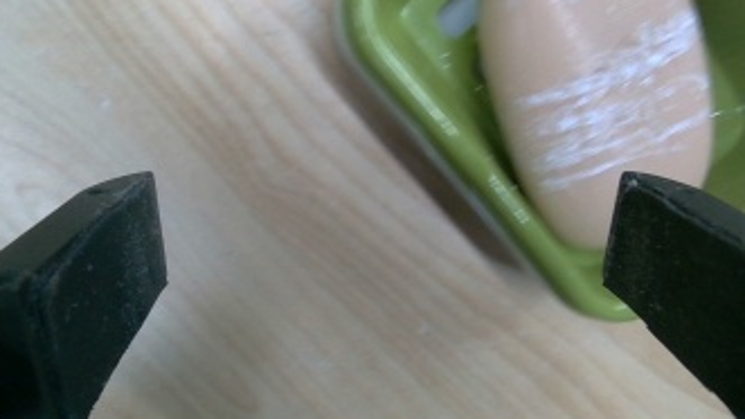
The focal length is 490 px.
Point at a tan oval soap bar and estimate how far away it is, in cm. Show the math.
Pixel: (590, 37)
Opposite edges: (496, 109), (702, 44)
Apparent size = sqrt((702 - 496)^2 + (109 - 44)^2) = 216 px
Actual size ≈ 5.8 cm
Distance from the camera = focal length * actual size / apparent size = 490 * 5.8 / 216 = 13.2 cm
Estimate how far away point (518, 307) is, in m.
0.171
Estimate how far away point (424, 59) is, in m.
0.141
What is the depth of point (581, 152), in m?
0.130
